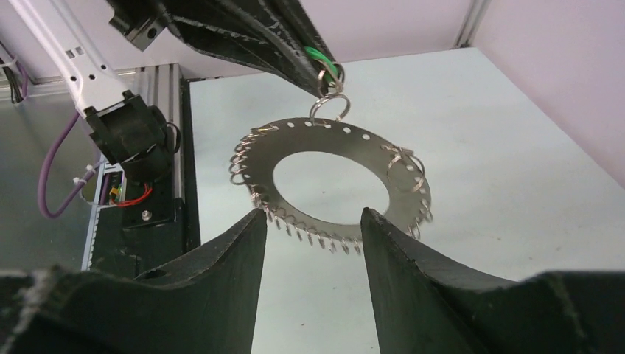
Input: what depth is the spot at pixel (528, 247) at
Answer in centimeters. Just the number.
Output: 46.5
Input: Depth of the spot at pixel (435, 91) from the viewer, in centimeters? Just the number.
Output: 68.1
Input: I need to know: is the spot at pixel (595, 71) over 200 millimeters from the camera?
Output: Yes.
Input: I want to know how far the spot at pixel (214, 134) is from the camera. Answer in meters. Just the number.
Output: 0.582
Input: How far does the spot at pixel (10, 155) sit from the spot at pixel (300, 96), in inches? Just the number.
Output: 20.4
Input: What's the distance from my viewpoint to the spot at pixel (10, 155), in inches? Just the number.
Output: 21.0
